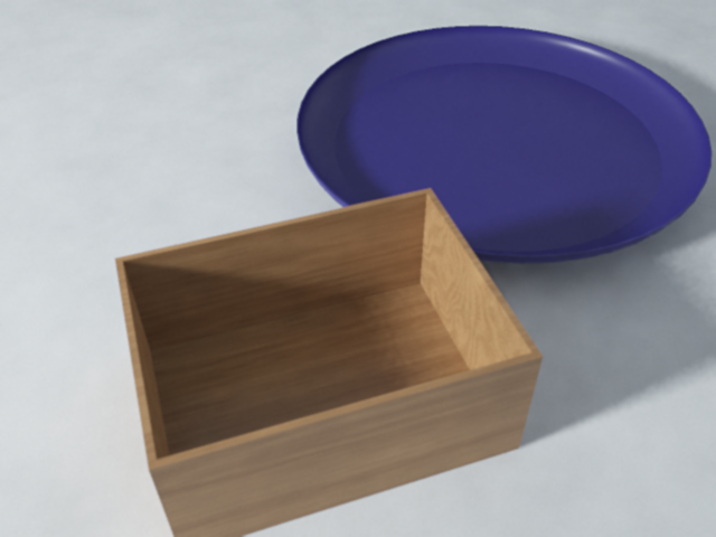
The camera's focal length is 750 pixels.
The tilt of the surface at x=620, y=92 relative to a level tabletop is 22°.
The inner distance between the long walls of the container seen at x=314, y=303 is 94 mm.
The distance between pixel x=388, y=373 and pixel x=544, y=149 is 188 mm.
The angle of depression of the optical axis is 44°.
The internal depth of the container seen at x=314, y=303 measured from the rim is 55 mm.
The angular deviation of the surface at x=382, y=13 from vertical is 90°.
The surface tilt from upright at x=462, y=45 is 57°.
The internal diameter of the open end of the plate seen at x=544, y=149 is 231 mm.
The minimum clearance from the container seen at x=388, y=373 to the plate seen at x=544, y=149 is 5 mm.
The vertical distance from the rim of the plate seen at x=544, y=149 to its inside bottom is 17 mm.
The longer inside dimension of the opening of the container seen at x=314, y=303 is 130 mm.
